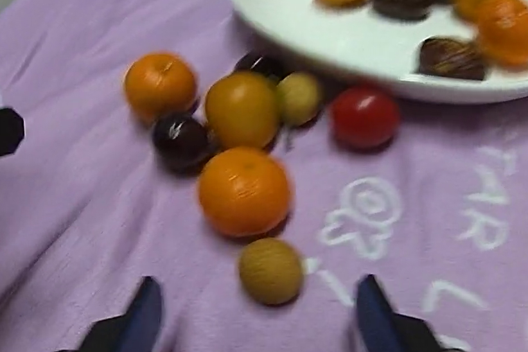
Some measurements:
Input: Could a parallel gripper set to 1 centimetre close around the pale small fruit at (x=270, y=272)?
Output: No
Input: Where along the depth axis is the dark brown fruit at (x=449, y=58), counting from the camera (cm)? A rough figure will do.
Output: 17 centimetres
Input: which one closer to camera, the pale small fruit at (x=270, y=272) or the white plate at (x=360, y=43)?
Output: The pale small fruit
